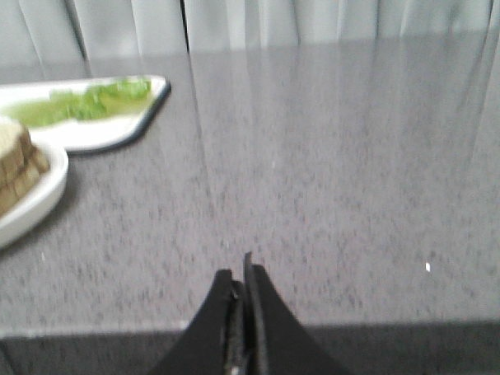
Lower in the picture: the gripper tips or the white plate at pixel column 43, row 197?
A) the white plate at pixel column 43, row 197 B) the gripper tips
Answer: B)
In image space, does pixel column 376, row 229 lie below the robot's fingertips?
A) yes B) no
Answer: B)
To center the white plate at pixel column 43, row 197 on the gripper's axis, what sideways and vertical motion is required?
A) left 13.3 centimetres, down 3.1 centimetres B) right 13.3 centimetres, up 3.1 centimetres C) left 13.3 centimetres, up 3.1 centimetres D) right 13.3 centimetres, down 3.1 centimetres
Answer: A)
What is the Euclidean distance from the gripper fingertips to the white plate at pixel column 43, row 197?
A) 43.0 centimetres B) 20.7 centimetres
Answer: B)
